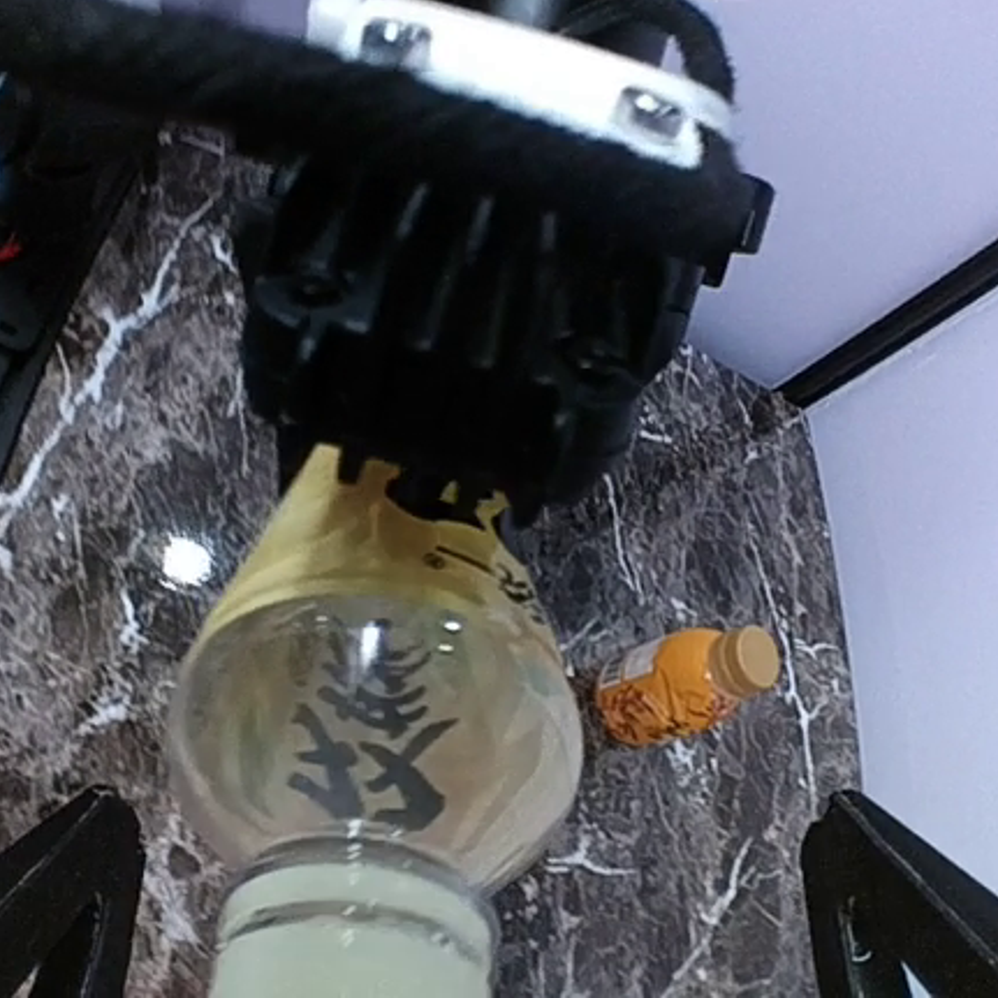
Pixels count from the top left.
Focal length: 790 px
After mirroring the image top-to-bottom, on which side of the gripper, right or left, would the squat orange juice bottle at pixel (688, 679) sit? Answer in JSON.
Answer: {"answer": "right"}
A rangefinder aimed at the close-up bottle at pixel (380, 732) accidentally measured the squat orange juice bottle at pixel (688, 679) instead. Is the resulting reading for the close-up bottle at pixel (380, 732) too low or too high? Answer in JSON.
Answer: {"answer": "too high"}
With view-space z negative in front of the camera, would the squat orange juice bottle at pixel (688, 679) or the close-up bottle at pixel (380, 732) have a z of greater magnitude? Answer the close-up bottle at pixel (380, 732) or the squat orange juice bottle at pixel (688, 679). Answer in JSON.
Answer: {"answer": "the squat orange juice bottle"}
To spot the squat orange juice bottle at pixel (688, 679) near the beginning of an edge-to-edge sweep of the photo, should the sweep begin at the left or right edge? Answer in JSON.
Answer: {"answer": "right"}
